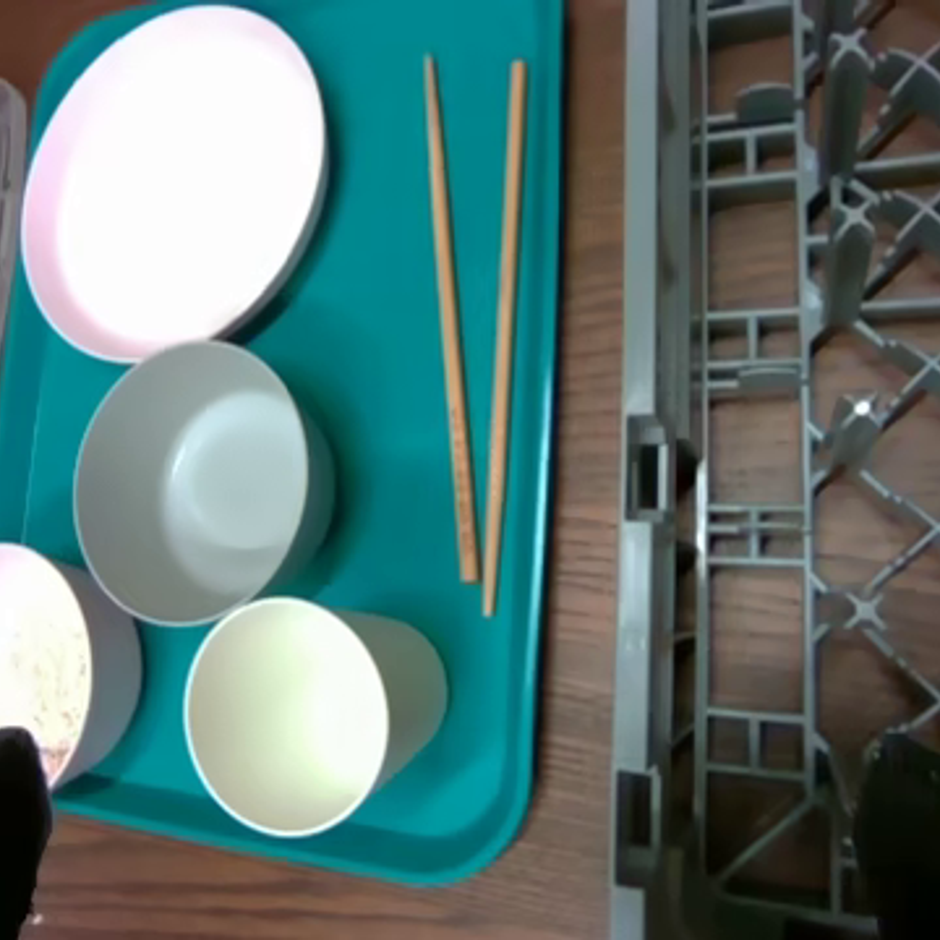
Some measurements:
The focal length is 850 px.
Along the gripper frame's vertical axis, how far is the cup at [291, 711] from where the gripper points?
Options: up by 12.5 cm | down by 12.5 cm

down by 12.5 cm

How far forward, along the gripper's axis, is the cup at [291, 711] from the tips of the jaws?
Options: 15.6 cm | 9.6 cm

15.6 cm

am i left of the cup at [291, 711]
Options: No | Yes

No

